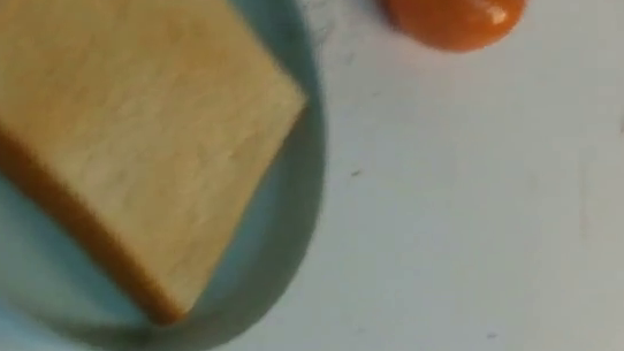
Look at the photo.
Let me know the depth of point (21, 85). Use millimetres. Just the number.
305
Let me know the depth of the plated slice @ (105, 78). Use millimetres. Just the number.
330
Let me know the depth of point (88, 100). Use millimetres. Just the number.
323
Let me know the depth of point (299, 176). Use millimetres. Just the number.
416
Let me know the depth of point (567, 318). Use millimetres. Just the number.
624
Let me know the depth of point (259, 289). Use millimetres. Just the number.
386
